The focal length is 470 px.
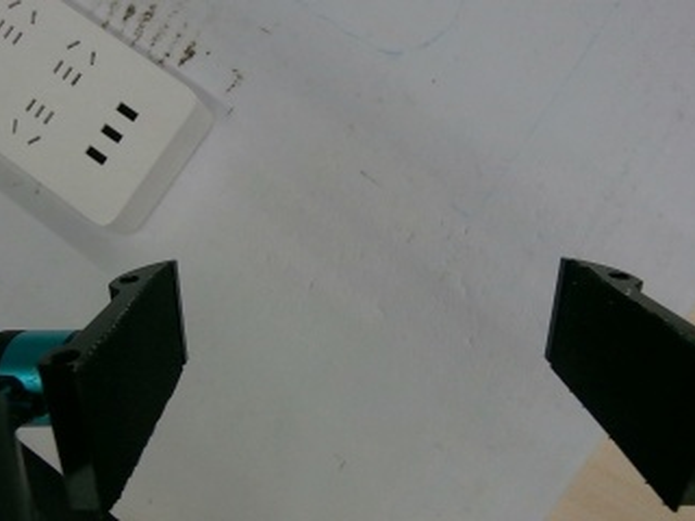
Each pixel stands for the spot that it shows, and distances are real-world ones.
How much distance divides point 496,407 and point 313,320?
10.8 centimetres

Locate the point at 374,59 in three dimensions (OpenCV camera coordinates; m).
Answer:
(0.015, -0.115, 0.270)

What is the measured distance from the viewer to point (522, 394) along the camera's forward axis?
10.13 inches

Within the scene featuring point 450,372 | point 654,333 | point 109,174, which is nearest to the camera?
point 654,333

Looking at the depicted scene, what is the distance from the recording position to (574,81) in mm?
268

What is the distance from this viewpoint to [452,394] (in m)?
0.258

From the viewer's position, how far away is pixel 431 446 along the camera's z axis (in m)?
0.256

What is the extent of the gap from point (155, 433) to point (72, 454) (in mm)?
216

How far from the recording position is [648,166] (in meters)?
0.265

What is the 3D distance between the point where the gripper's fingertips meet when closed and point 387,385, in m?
0.159

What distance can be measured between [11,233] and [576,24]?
1.132 ft

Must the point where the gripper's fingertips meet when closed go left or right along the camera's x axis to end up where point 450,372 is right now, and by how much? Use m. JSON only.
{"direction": "right", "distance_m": 0.054}

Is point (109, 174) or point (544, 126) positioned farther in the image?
point (544, 126)

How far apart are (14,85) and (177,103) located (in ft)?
0.299

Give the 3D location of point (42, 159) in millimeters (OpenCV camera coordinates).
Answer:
(-161, -53, 238)

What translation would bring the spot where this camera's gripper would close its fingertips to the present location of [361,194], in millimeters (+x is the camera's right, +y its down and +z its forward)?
(6, -43, 152)

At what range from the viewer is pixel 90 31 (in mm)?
243

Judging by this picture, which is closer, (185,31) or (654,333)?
(654,333)

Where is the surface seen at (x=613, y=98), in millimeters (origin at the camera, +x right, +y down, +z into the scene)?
(145, -89, 267)

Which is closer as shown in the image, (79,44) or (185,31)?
(79,44)

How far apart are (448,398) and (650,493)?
0.114 metres

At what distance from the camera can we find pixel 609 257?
262mm

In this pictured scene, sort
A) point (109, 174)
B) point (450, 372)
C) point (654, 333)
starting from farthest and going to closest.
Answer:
point (450, 372) → point (109, 174) → point (654, 333)

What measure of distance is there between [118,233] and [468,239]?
19.3cm

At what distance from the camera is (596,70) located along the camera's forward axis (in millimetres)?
269

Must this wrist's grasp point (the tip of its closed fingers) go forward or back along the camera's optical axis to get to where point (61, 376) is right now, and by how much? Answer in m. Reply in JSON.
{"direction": "back", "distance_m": 0.051}

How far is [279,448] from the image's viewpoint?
256 millimetres
